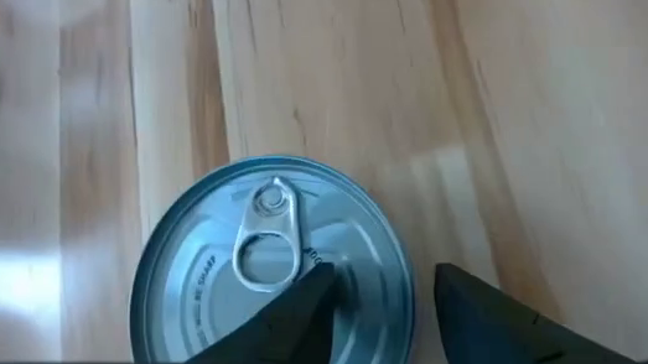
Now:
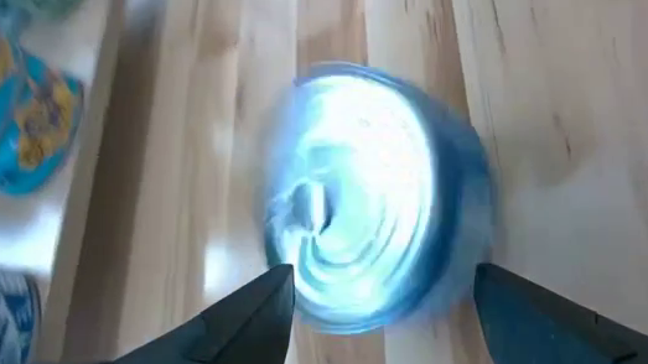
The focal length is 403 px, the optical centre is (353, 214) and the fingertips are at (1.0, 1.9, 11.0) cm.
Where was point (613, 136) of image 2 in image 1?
[339, 131]
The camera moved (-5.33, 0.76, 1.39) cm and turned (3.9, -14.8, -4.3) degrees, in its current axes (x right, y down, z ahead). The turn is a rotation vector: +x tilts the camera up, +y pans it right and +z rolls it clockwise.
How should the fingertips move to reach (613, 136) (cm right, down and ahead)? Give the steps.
Match in image 1: (339, 131)
Lens distortion: small
With the camera's turn undone = (339, 131) rotated by (-3.9, 14.8, 4.3) degrees = (450, 161)
Disparity in x = 450 - 613 = -163 px
Pixels from centre = 450 - 353 = 97 px
Depth = (focal length * move right - pixels from centre * move ahead) / disparity = (403 * (-5.33) - 97 * 1.39) / (-163) = (-2147.99 - 134.83) / (-163) = -2282.82 / (-163) = 14.0 cm
Right of the camera: about 9.2 cm
Down from the camera: about -2.7 cm
Offset = (right, down, depth) - fingertips = (9.2, -2.7, 14.0) - (1.0, 1.9, 11.0) = (8.2, -4.6, 3.0) cm
Would closing now pinch that exact spot? no
